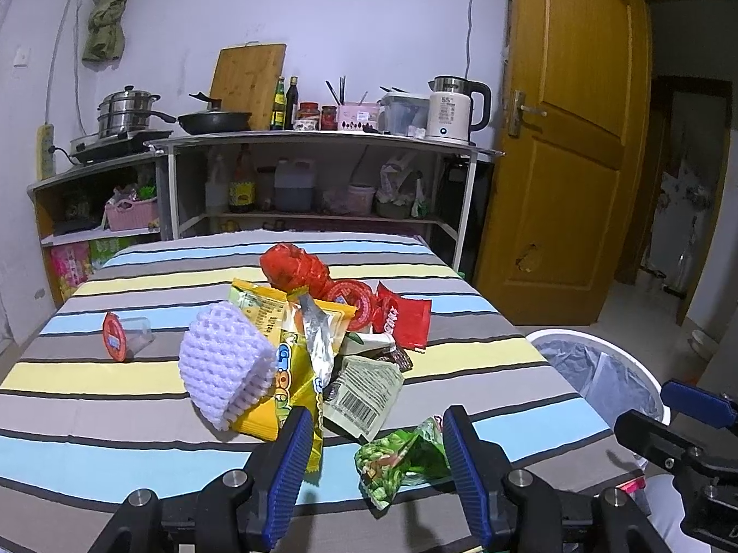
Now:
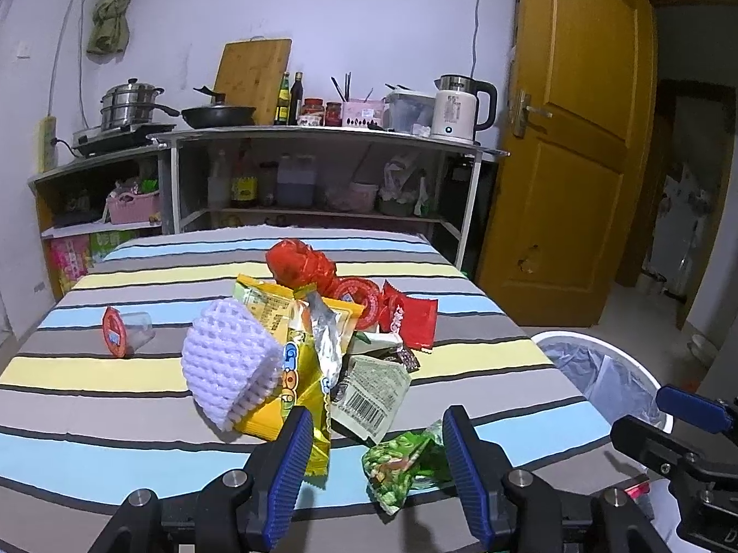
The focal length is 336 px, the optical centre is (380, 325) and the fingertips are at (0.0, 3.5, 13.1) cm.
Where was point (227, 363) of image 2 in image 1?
[223, 364]
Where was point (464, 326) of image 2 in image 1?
[458, 326]
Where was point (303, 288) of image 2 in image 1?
[295, 291]
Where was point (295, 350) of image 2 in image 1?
[288, 351]
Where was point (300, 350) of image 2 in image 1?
[292, 351]
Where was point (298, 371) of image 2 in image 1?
[291, 371]
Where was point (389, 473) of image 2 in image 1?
[379, 469]
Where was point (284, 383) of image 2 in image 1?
[277, 383]
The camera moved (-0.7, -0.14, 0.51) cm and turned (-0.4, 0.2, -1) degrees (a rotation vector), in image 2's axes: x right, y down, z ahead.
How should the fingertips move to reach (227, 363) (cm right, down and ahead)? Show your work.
Match in image 1: (223, 364)
Lens distortion: small
With the camera's turn undone = (223, 364) rotated by (0.4, -0.2, 1) degrees = (221, 359)
Shift in x = 221 - 227 = -6 px, too small to triangulate
Depth by eye ≈ 18.0 cm
Right of the camera ≈ -8.9 cm
Down from the camera ≈ 2.2 cm
Offset = (right, down, depth) - fingertips = (-8.9, 2.2, 18.0) - (0.0, 3.5, 13.1) = (-8.9, -1.3, 4.9) cm
Between the fingers? no
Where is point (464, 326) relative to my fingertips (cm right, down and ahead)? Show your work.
Match in image 1: (458, 326)
Lens distortion: small
With the camera's turn undone = (458, 326) rotated by (0.4, -0.2, 1) degrees = (457, 325)
Shift in x = 457 - 464 = -7 px, too small to triangulate
Depth by eye ≈ 35.8 cm
Right of the camera ≈ 9.1 cm
Down from the camera ≈ 0.1 cm
Offset = (right, down, depth) - fingertips = (9.1, 0.1, 35.8) - (0.0, 3.5, 13.1) = (9.1, -3.4, 22.7) cm
Between the fingers? no
